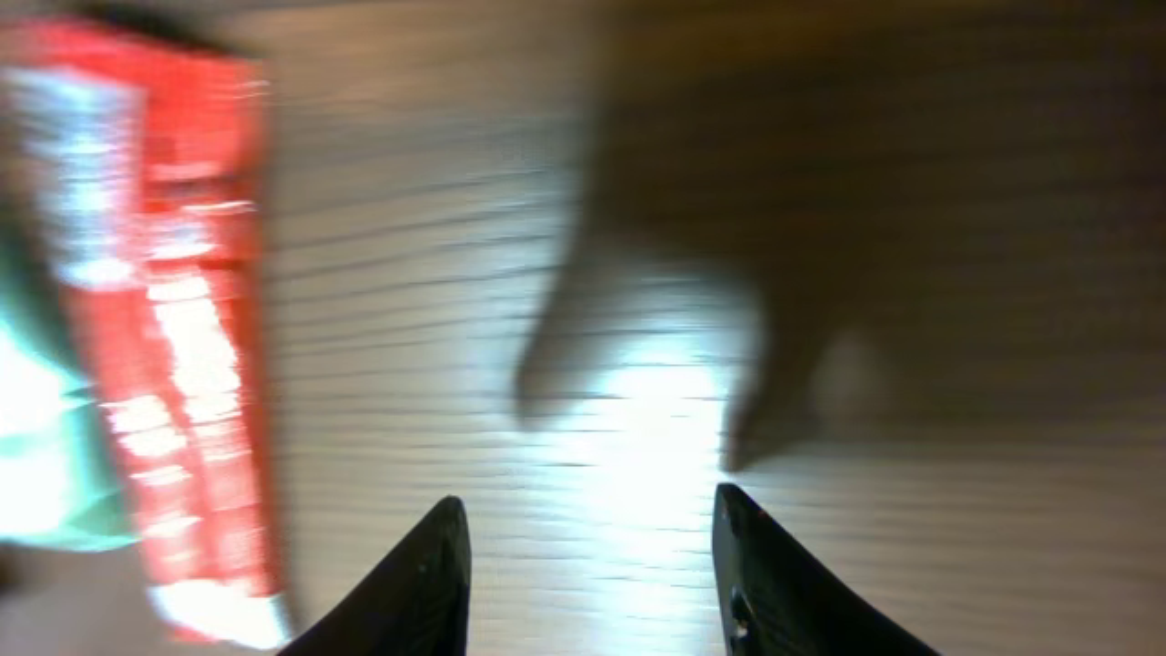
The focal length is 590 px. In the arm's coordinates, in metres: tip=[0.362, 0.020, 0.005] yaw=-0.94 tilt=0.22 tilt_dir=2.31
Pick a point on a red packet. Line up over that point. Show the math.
Red packet: pixel (139, 102)
Going straight down, the gripper lands at: (596, 476)
Error right in the picture ~ -0.072 m
Error up in the picture ~ 0.064 m
Picture right, in the arm's axes = (cos(yaw), sin(yaw)) = (cos(-0.94), sin(-0.94)) = (0.590, -0.808)
Picture up, in the arm's axes = (-sin(yaw), cos(yaw)) = (0.808, 0.590)
Move = error right * picture right + error up * picture up = -0.072 * (0.590, -0.808) + 0.064 * (0.808, 0.590) = (0.009, 0.096) m
Goal = tip + move = (0.362, 0.020) + (0.009, 0.096) = (0.371, 0.116) m
Length of the move = sqrt(0.009**2 + 0.096**2) = 0.096 m
Lined up before moving (within 0.02 m)? 0.096 >= 0.02, so no
